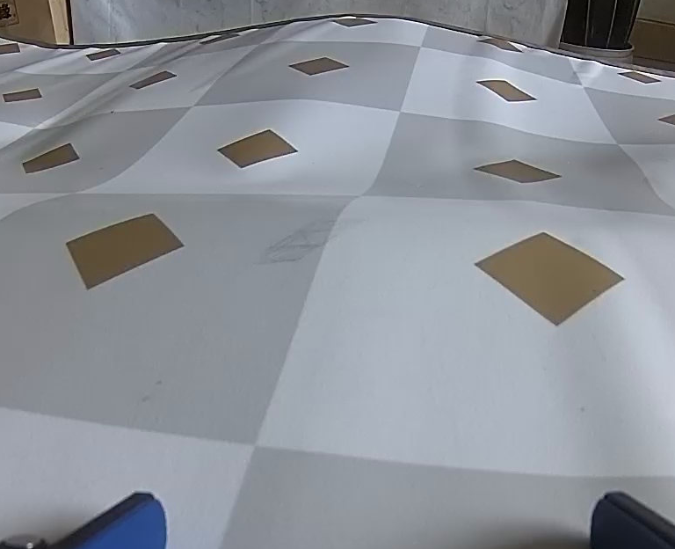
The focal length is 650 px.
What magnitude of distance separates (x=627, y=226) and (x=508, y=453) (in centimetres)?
15.0

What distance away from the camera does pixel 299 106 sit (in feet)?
1.626

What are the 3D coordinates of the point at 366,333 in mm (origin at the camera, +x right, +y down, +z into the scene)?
(9, 19, 211)

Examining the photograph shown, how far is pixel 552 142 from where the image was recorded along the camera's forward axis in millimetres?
474

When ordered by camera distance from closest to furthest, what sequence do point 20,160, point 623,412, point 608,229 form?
point 623,412 → point 608,229 → point 20,160

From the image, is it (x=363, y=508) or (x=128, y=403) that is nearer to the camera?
(x=363, y=508)

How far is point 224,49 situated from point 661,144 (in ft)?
1.506

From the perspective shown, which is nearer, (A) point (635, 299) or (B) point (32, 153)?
(A) point (635, 299)

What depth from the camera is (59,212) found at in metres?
0.302

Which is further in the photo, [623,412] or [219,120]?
[219,120]

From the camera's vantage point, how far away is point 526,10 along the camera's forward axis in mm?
1424

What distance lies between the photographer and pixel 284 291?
0.231 meters

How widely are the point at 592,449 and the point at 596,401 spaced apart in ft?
0.064

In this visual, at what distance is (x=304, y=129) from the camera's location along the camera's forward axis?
45.8 cm

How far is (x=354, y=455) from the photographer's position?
169mm

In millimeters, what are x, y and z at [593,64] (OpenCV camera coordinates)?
(304, -261, 723)

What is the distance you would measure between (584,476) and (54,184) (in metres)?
0.386

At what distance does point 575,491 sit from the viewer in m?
0.154

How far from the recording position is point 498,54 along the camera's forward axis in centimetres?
66.8

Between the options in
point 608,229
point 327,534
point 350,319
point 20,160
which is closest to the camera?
point 327,534

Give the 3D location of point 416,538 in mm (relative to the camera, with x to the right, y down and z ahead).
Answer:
(18, 62, 146)

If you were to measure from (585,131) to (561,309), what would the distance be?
33.7cm

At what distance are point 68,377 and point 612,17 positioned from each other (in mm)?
1615
